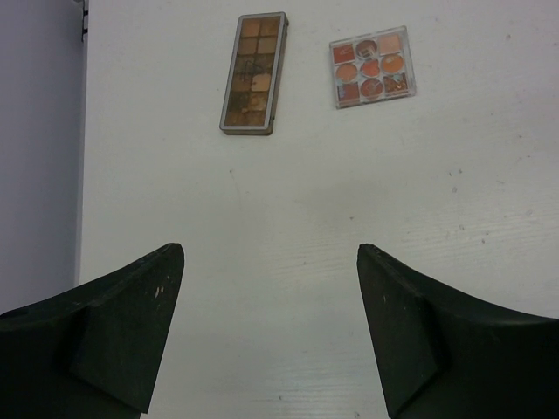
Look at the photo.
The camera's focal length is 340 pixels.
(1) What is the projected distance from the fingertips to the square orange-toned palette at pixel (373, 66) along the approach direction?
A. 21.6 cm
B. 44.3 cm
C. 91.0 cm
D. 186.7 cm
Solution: A
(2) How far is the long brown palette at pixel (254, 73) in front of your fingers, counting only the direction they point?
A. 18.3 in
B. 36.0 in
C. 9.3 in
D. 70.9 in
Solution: C
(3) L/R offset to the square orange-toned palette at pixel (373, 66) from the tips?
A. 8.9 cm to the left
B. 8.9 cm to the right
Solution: B
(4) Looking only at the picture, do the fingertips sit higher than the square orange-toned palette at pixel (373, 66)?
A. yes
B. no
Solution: B
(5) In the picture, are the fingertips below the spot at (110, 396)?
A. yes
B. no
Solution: B
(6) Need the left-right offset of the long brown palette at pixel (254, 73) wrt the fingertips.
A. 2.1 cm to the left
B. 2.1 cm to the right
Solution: A
